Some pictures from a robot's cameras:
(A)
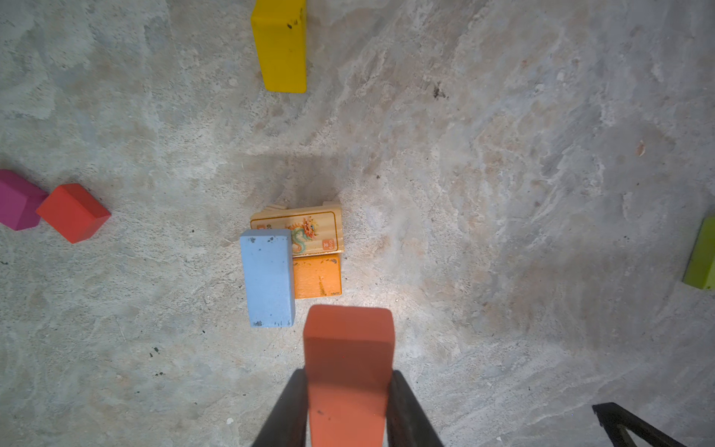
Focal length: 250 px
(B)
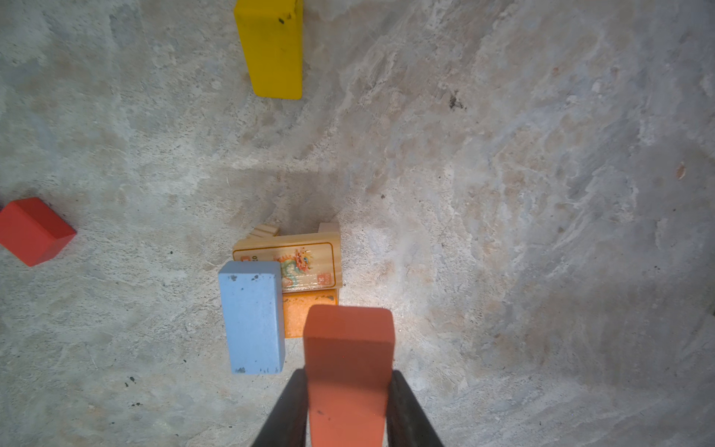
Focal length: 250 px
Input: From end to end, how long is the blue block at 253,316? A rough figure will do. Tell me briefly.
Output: I make the blue block at 253,316 about 62 millimetres.
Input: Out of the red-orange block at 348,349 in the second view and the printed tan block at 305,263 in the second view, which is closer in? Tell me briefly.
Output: the red-orange block
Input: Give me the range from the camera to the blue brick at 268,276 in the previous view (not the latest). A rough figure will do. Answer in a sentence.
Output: The blue brick at 268,276 in the previous view (not the latest) sits about 157 millimetres away.
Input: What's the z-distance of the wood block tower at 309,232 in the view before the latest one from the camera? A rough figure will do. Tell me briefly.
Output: Somewhere near 166 millimetres.
